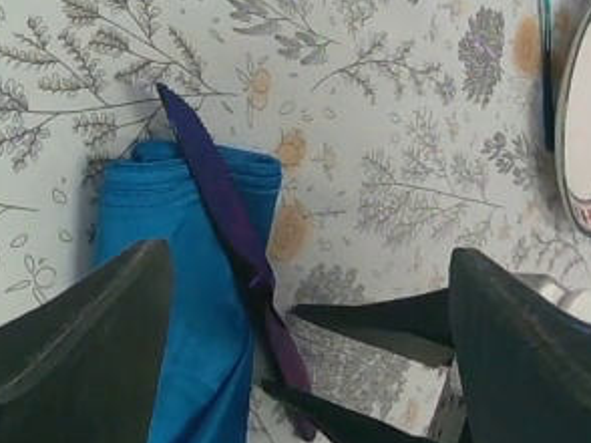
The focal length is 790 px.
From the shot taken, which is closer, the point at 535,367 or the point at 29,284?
the point at 535,367

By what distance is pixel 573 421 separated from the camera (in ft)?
0.258

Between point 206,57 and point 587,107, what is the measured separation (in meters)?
0.389

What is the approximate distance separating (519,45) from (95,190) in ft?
1.093

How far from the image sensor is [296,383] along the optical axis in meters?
0.383

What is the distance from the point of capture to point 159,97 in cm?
30.5

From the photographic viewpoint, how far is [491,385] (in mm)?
114

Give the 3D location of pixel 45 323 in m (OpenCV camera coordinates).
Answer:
(-0.032, 0.013, 0.103)

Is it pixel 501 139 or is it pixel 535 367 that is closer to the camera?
pixel 535 367

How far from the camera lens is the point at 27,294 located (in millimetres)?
282

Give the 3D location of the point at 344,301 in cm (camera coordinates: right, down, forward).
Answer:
(2.6, 4.1, 42.2)

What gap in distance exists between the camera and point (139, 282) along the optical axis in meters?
0.127

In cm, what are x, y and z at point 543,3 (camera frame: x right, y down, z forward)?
(17.1, -15.0, 53.0)

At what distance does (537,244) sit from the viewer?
591mm

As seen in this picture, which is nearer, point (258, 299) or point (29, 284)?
point (29, 284)

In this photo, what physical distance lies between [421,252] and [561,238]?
0.208 m

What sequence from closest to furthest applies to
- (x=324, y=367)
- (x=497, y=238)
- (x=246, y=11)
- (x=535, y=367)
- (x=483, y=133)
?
(x=535, y=367), (x=246, y=11), (x=324, y=367), (x=483, y=133), (x=497, y=238)

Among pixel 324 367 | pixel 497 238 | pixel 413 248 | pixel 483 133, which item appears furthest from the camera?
pixel 497 238

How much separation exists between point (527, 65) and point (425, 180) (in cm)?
13.6

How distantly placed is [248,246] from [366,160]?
107 mm

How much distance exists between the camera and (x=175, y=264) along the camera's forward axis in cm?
31.0

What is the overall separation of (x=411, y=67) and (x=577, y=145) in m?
0.233

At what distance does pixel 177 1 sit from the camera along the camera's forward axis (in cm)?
30.4
